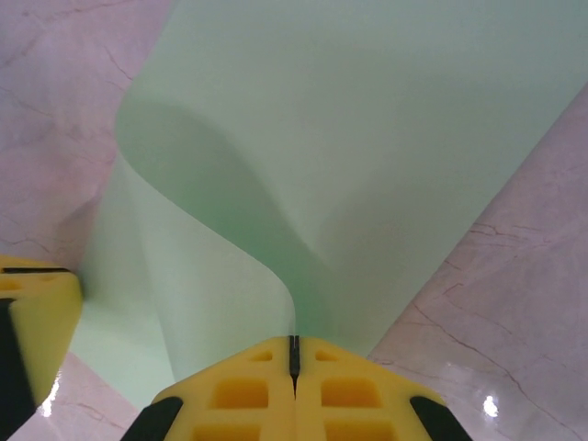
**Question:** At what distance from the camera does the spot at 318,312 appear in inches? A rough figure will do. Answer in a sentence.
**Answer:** The picture puts the spot at 318,312 at a depth of 4 inches.

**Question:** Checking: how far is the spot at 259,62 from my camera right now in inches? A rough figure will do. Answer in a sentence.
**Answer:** From the lens, the spot at 259,62 is about 4 inches away.

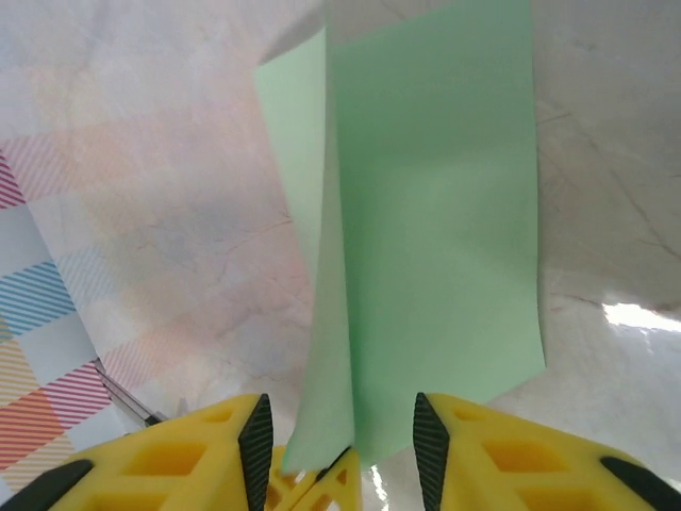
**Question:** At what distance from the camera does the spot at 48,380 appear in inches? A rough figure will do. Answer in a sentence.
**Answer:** The picture puts the spot at 48,380 at a depth of 24 inches.

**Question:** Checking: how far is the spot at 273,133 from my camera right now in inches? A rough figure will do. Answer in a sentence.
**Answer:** From the lens, the spot at 273,133 is about 6 inches away.

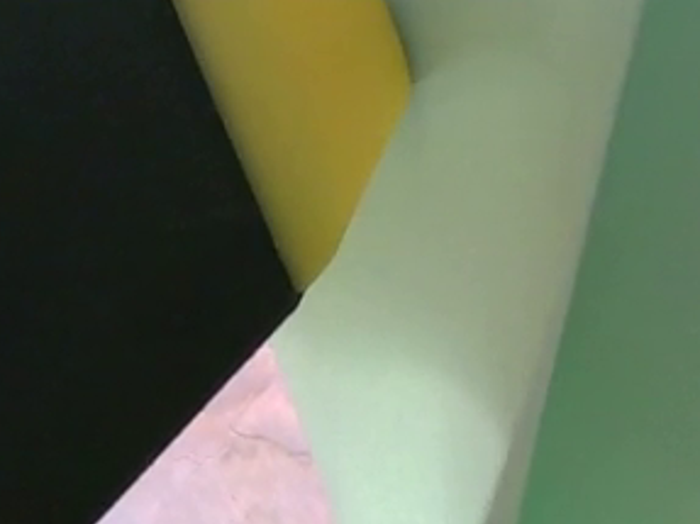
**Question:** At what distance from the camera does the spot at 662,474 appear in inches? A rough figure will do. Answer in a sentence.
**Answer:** The picture puts the spot at 662,474 at a depth of 4 inches.

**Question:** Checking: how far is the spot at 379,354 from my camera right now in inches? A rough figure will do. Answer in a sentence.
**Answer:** From the lens, the spot at 379,354 is about 5 inches away.

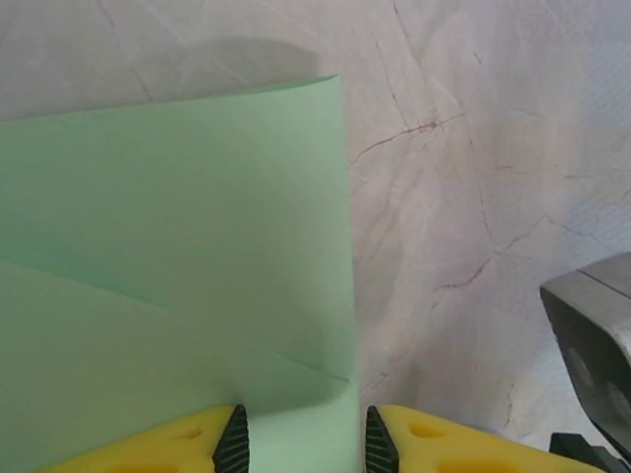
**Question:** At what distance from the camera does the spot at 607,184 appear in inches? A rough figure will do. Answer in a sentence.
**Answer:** The picture puts the spot at 607,184 at a depth of 9 inches.

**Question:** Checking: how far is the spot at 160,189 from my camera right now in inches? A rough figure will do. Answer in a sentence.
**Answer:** From the lens, the spot at 160,189 is about 3 inches away.

